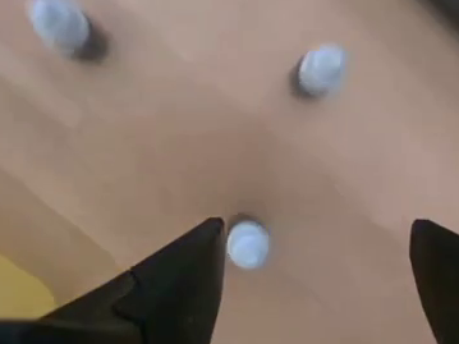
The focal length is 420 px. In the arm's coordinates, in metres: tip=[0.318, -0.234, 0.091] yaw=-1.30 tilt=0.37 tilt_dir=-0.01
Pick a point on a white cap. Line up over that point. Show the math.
White cap: pixel (247, 246)
Where the gripper would land: (278, 216)
Gap right in the picture ≈ -0.017 m
Gap up in the picture ≈ -0.009 m
Picture right, in the arm's axes = (cos(yaw), sin(yaw)) = (cos(-1.30), sin(-1.30)) = (0.267, -0.964)
Picture up, in the arm's axes = (-sin(yaw), cos(yaw)) = (0.964, 0.267)
Move = gap right * picture right + gap up * picture up = -0.017 * (0.267, -0.964) + (-0.009) * (0.964, 0.267) = (-0.013, 0.014) m
Goal = tip + move = (0.318, -0.234) + (-0.013, 0.014) = (0.305, -0.220) m
Distance to move = sqrt((-0.013)^2 + 0.014^2) = 0.019 m
Lined up before the move (within 0.02 m)? 0.019 < 0.02, so yes
